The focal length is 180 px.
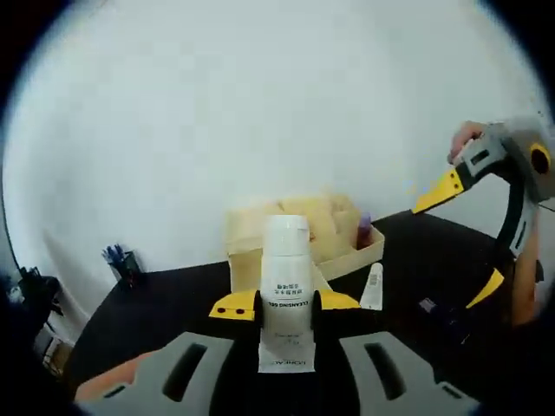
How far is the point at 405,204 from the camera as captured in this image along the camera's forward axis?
2.141 feet

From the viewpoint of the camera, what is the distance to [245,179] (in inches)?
19.25

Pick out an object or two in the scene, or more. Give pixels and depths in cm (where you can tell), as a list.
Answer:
- open drawer (351, 252)
- cleansing gel bottle (285, 269): 9.8 cm

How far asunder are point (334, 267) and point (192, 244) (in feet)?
1.303

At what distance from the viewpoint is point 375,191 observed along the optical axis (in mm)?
596

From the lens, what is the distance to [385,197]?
2.012ft

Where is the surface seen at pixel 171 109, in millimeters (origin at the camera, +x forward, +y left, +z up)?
(393, 308, 275)

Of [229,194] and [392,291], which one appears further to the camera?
[229,194]

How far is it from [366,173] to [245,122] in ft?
1.371

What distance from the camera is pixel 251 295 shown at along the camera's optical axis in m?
0.093

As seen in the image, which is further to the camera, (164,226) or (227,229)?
(164,226)

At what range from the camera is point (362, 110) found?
1.680 ft

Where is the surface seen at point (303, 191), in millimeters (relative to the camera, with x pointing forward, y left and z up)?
(534, -67, 49)

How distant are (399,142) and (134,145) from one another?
0.907m

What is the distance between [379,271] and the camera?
32.4cm

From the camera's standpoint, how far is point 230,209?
49.6 cm

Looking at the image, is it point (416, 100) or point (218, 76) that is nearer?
point (218, 76)

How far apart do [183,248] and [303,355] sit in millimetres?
507
